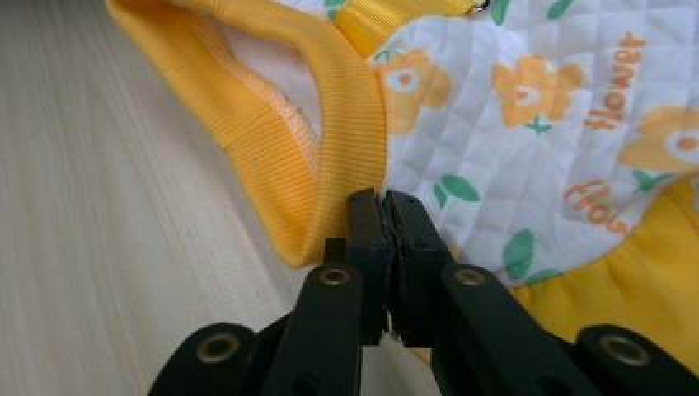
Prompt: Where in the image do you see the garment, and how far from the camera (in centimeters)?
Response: column 528, row 124, 10.2 cm

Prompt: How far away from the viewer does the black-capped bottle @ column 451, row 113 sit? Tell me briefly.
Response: The camera can't see the black-capped bottle from here.

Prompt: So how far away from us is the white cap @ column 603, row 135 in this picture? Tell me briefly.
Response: I'd need a view that shows the white cap, and this one doesn't.

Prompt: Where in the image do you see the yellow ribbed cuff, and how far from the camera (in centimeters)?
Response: column 330, row 141, 9.0 cm

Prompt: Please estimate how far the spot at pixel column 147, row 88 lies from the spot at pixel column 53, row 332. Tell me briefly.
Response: Around 10.6 cm.

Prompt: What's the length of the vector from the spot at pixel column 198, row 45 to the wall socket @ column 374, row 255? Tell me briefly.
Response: I can't tell, because I don't see any wall socket.

